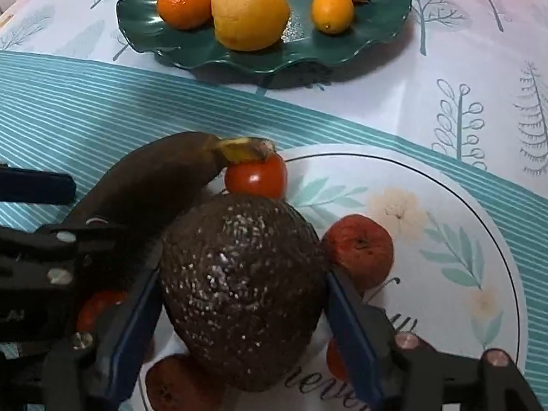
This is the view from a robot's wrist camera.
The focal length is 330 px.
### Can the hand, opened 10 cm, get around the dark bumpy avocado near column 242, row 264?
Yes.

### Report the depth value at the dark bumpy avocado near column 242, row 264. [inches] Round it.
4 in.

